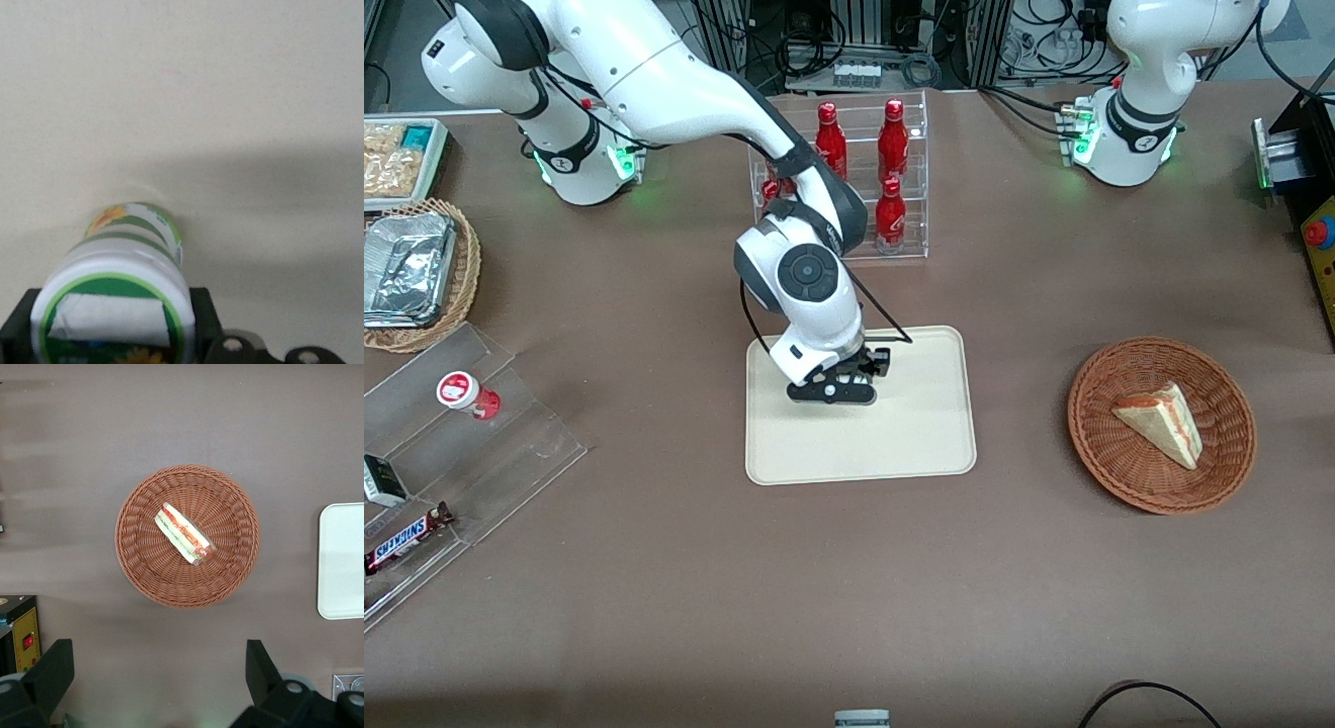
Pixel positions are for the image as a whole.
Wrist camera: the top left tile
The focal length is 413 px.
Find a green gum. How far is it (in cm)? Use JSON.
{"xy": [113, 349], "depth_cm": 12.5}
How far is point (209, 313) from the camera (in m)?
0.125
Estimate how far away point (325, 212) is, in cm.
20.7
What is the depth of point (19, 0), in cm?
20.6
